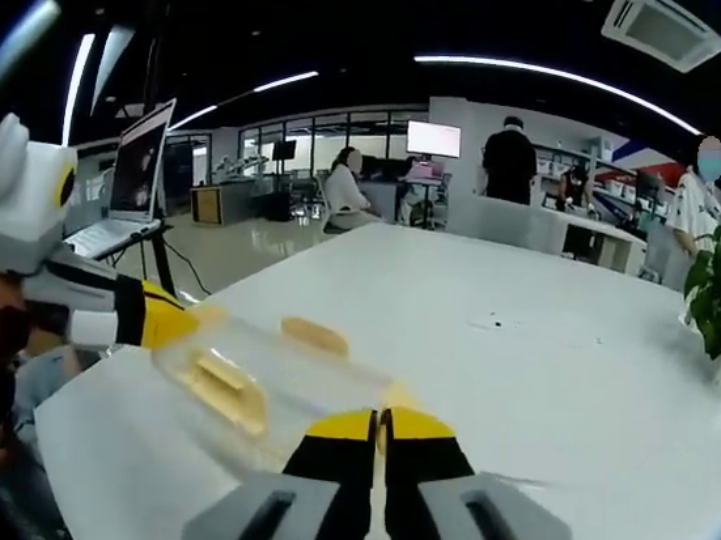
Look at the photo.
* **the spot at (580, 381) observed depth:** 0.26 metres
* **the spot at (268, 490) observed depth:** 0.05 metres
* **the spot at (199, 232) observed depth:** 3.57 metres
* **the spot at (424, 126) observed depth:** 2.31 metres
